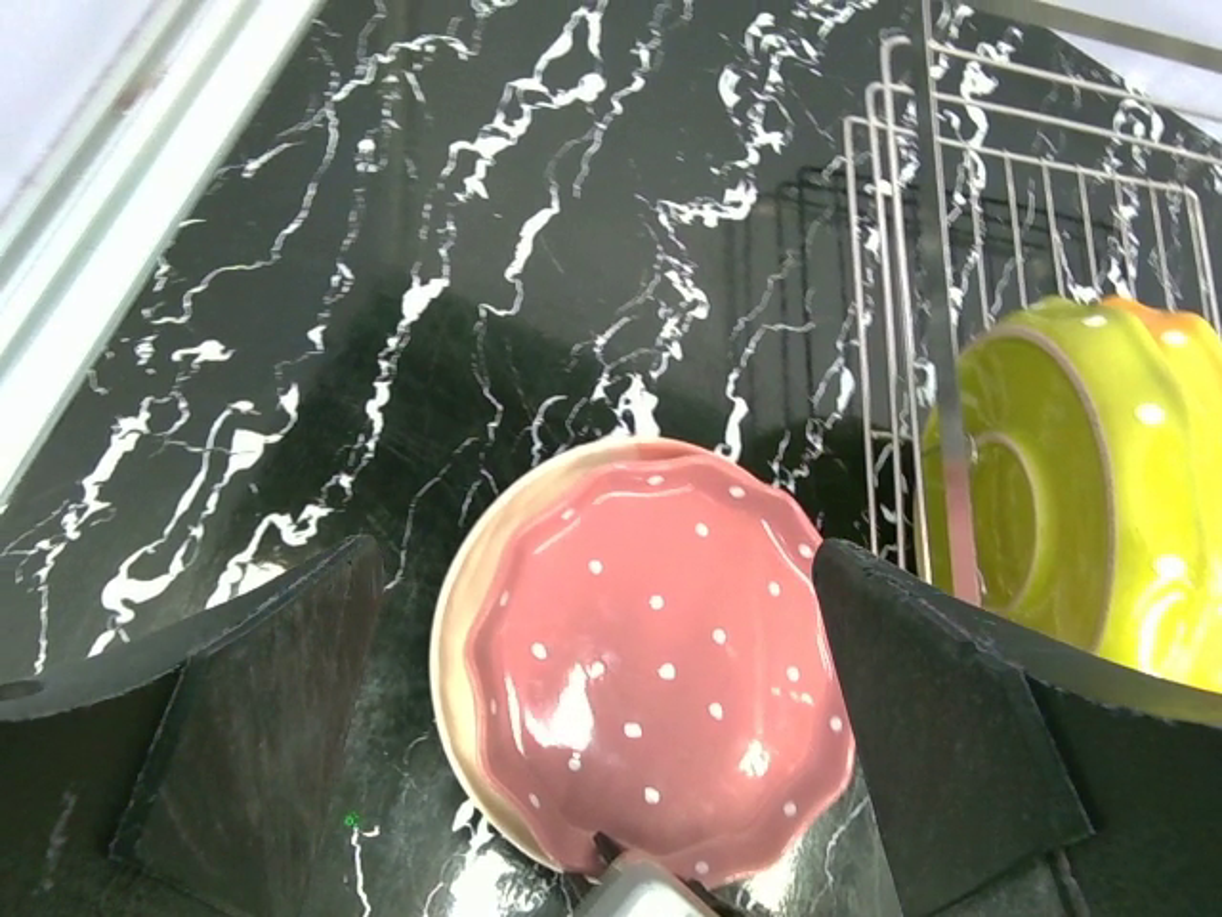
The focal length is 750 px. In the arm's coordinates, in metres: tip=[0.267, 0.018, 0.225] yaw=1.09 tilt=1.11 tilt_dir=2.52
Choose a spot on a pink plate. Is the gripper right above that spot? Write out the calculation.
Pink plate: pixel (659, 707)
Going straight down, the gripper lands at: (485, 598)
Error right in the image ≈ 0.085 m
Error up in the image ≈ -0.048 m
Image right, in the arm's axes = (cos(yaw), sin(yaw)) = (cos(1.09), sin(1.09)) = (0.462, 0.887)
Image up, in the arm's axes = (-sin(yaw), cos(yaw)) = (-0.887, 0.462)
Move = error right × image right + error up × image up = 0.085 × (0.462, 0.887) + (-0.048) × (-0.887, 0.462) = (0.082, 0.053) m
Goal = tip + move = (0.267, 0.018) + (0.082, 0.053) = (0.349, 0.071) m
Length of the move = √(0.082² + 0.053²) = 0.098 m
Lined up (within 0.02 m)? 0.098 ≥ 0.02, so no
